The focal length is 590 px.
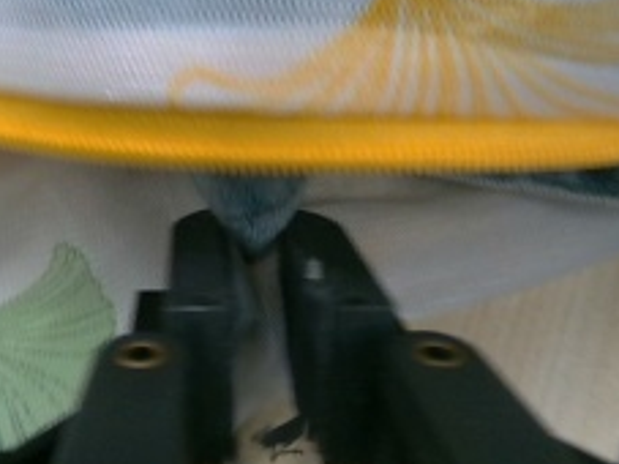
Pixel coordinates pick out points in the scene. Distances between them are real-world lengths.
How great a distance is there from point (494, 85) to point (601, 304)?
0.203 ft

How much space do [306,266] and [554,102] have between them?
0.140 feet

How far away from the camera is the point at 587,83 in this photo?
93mm

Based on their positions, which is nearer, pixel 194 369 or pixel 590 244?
pixel 194 369

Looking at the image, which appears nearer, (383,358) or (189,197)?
(383,358)

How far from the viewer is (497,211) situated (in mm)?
109

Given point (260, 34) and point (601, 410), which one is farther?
point (601, 410)

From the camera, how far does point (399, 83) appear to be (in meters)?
0.084

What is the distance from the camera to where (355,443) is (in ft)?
0.255

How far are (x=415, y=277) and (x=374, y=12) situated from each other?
0.043m

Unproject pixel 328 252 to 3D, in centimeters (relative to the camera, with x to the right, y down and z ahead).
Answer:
(0.2, 0.3, 9.0)

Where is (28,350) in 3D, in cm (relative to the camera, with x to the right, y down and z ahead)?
(-4.3, 1.9, 8.6)

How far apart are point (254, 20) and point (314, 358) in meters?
0.047

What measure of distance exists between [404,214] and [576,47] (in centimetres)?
3.5

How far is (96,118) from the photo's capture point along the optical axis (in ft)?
0.257

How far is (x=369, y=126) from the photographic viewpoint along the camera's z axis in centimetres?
8.4

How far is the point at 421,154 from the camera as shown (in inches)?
3.30

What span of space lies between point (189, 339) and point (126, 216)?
3.2 cm

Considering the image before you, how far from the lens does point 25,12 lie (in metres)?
0.077

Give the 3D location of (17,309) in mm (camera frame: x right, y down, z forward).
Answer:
(-47, 13, 89)

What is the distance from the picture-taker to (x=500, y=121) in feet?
0.293
